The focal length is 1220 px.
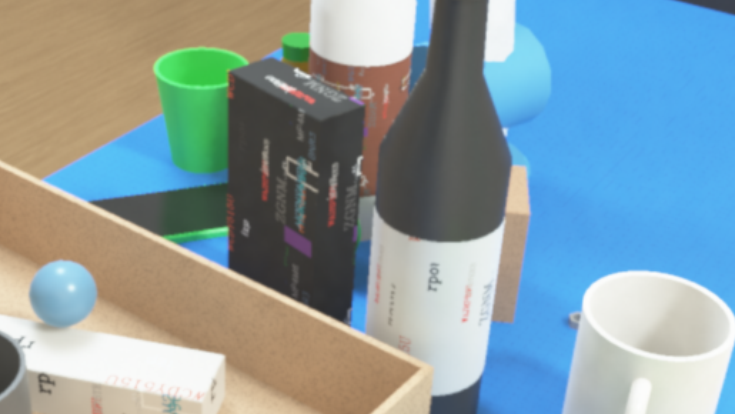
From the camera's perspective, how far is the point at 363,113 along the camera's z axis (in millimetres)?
766

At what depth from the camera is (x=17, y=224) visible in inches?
35.01

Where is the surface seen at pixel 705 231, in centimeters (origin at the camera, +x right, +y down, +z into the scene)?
(27.3, 2.0, 99.7)

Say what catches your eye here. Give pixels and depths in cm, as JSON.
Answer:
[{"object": "mug", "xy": [645, 381], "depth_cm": 67.8}, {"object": "box", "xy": [107, 376], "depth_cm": 73.7}, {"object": "cup", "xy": [196, 106], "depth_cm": 98.6}]

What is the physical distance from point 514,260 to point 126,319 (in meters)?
0.273

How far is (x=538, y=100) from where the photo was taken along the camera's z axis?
96.7cm

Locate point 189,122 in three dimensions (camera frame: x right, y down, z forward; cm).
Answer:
(-14.7, -7.0, 99.7)

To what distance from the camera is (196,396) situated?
72.6cm

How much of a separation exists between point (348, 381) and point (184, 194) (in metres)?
0.297

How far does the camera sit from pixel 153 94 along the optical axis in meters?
2.569

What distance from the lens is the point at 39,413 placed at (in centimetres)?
75.5

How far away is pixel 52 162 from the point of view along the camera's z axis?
2302 millimetres

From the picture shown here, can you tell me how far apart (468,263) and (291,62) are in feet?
1.128

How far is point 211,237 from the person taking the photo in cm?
94.2
